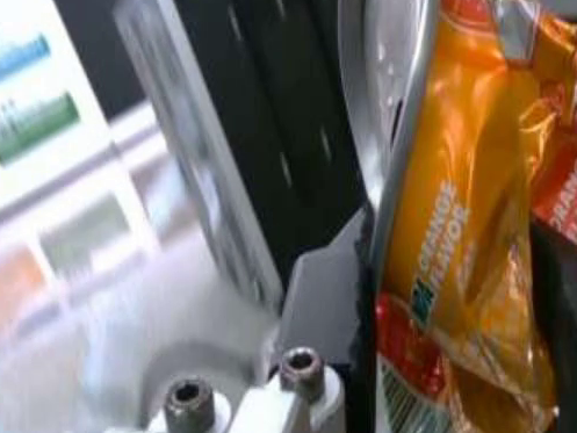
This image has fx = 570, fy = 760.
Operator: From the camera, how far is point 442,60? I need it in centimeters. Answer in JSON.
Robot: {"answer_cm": 11}
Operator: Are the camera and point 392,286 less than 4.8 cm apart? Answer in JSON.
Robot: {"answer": false}
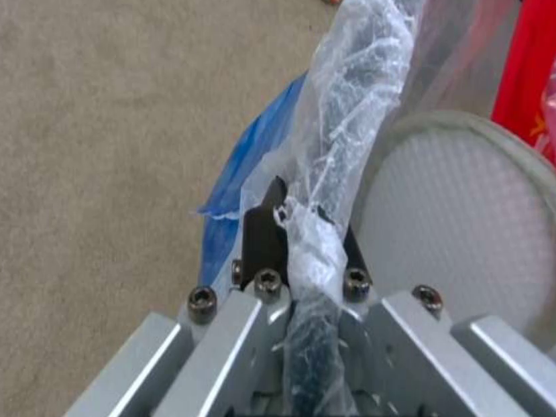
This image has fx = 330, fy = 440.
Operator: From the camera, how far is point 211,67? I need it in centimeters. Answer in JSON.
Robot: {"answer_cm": 55}
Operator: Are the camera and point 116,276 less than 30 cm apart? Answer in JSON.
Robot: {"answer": false}
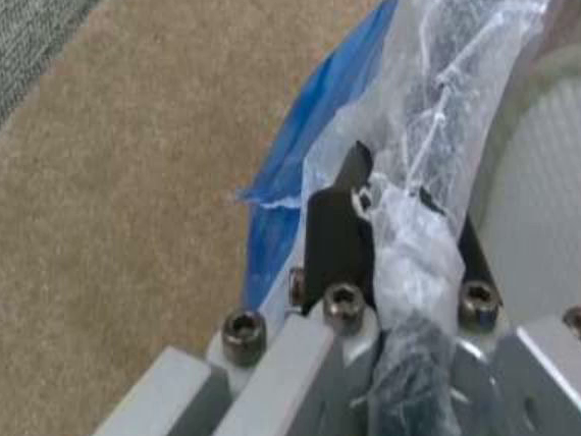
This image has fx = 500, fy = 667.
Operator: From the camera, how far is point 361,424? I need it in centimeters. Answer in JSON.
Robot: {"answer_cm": 10}
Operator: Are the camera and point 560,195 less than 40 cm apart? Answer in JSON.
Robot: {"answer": true}
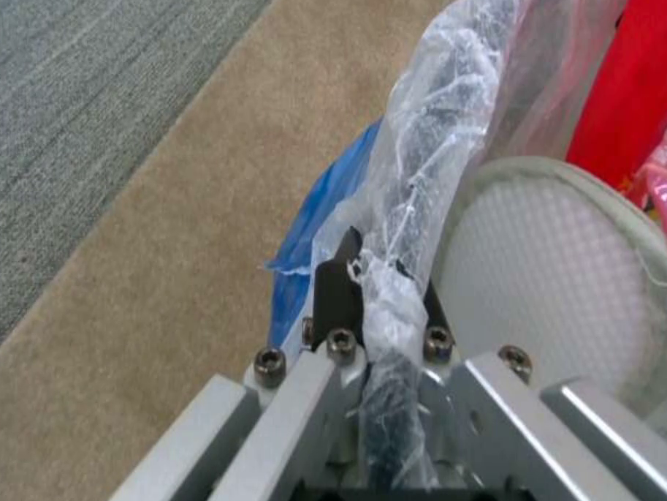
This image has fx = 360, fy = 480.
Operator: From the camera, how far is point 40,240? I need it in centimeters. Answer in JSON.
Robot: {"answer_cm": 39}
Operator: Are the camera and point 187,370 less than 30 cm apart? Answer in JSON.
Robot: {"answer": false}
